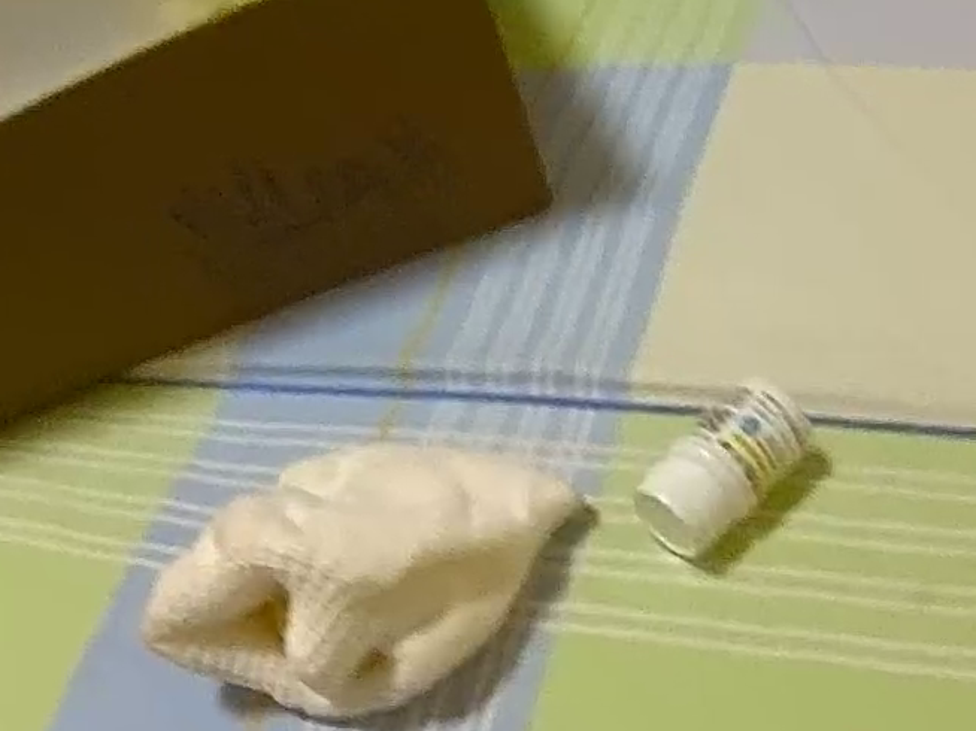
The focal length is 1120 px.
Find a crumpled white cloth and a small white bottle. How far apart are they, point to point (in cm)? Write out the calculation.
Crumpled white cloth: at (366, 591), depth: about 26.4 cm
Small white bottle: at (724, 472), depth: about 27.9 cm
Offset in the image plane: about 9.4 cm
Depth offset = 27.9 - 26.4 = 1.5 cm
Straight-line distance = sqrt(offset in the image plane^2 + depth offset^2) = sqrt(9.4^2 + 1.5^2) = 9.5 cm
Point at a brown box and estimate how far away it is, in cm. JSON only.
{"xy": [149, 211], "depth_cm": 34.9}
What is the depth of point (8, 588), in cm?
36.5
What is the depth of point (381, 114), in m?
0.339
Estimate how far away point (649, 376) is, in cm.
33.1
